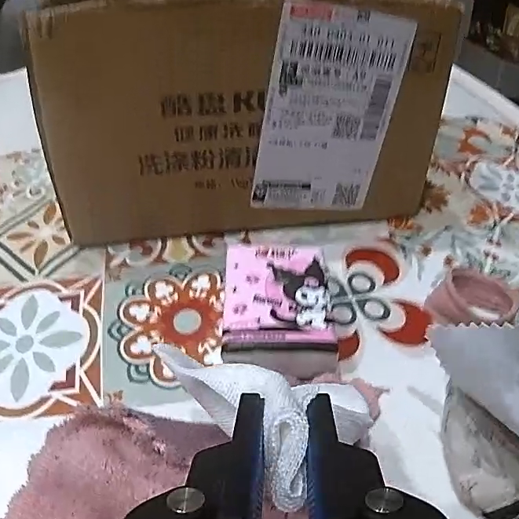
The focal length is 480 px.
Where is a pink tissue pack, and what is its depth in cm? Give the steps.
Location: (278, 323)
Edges: (224, 310), (330, 313)
Size in the image = sqrt((330 - 224)**2 + (313 - 310)**2) = 106 px
True size ~ 4.8 cm
Distance from the camera = focal length * true size / size in the image = 480 * 4.8 / 106 = 21.7 cm
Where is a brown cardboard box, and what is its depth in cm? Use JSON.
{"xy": [138, 58], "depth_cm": 20.7}
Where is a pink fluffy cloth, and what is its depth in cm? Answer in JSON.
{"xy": [103, 462], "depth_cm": 16.5}
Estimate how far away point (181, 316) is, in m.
0.248
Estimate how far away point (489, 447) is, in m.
0.181
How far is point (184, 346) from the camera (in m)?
0.233
